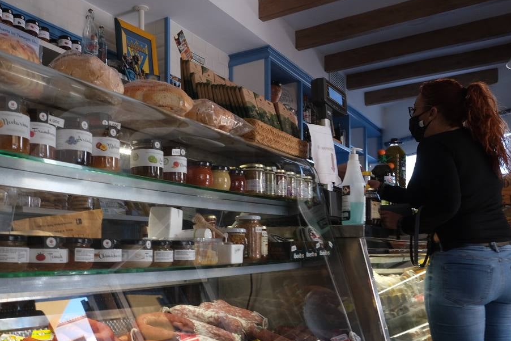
The plastic bottle at column 353, row 192 — depth?
(a) 0.7 m
(b) 2.0 m
(c) 1.2 m

b

How far does the bagged bread at column 160, row 96 lie from the point of view of this shot?
(a) 6.4 m
(b) 1.4 m
(c) 2.4 m
(d) 3.9 m

b

What's the distance between the bagged bread at column 160, row 96 and the wicker basket at column 276, row 139?
(a) 1.1 m
(b) 2.3 m
(c) 4.8 m
(d) 0.5 m

d

Is the spot at pixel column 357, row 240 less than 3 m out from the lens?
(a) No
(b) Yes

b

